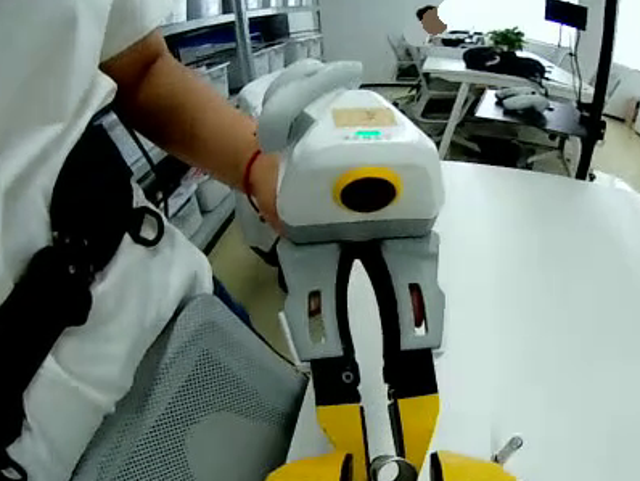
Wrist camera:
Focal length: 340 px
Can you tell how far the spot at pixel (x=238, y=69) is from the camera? 75.2 inches
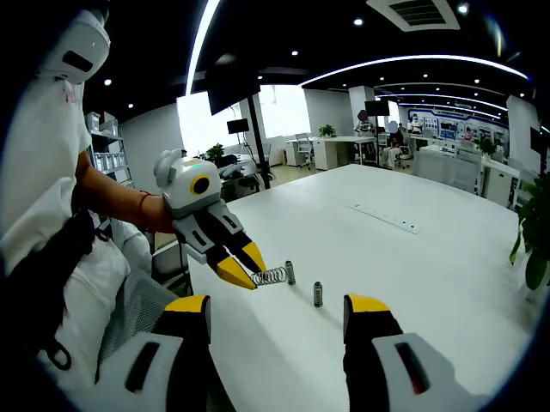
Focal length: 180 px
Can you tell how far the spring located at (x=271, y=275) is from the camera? 7.3 inches
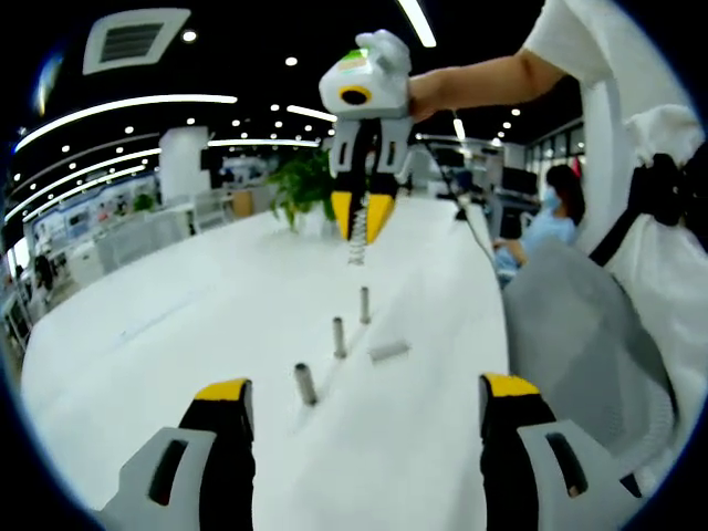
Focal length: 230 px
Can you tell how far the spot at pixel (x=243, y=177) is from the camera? 198.7 inches
